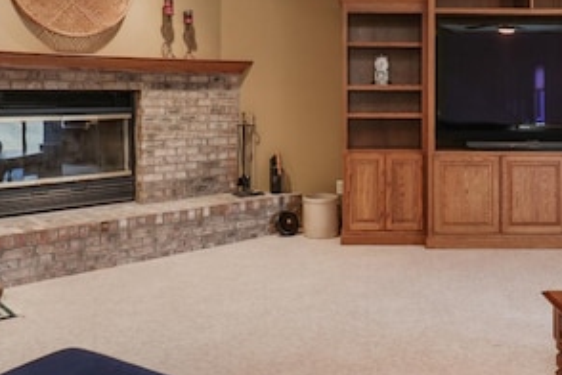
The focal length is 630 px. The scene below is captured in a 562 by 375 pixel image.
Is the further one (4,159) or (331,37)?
(331,37)

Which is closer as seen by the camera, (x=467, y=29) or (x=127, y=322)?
(x=127, y=322)

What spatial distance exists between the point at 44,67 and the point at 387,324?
295cm

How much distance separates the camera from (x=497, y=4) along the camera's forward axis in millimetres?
5221

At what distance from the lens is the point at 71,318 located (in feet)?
11.6

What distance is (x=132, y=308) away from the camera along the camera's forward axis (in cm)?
366

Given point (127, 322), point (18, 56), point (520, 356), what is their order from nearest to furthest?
point (520, 356) → point (127, 322) → point (18, 56)

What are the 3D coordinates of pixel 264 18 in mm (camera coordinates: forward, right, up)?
(5550, -136, 1526)

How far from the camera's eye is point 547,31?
4958 millimetres

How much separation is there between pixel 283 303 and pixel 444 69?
2.52m

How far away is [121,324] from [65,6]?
8.03 ft

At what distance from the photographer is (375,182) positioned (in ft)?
16.8

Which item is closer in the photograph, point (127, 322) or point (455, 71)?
point (127, 322)

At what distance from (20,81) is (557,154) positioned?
4065mm

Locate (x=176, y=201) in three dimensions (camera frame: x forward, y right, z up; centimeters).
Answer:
(523, -84, -10)

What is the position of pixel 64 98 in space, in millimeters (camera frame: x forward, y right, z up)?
(4813, -1615, 680)

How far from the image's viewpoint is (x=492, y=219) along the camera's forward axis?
492 centimetres

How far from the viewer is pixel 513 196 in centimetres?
490

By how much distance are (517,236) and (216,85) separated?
2.82 metres

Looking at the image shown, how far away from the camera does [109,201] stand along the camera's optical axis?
16.9 feet

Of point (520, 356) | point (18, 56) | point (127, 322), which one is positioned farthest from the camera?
point (18, 56)

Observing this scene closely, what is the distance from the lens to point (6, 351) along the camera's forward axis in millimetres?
3106

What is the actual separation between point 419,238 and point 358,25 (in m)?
1.93
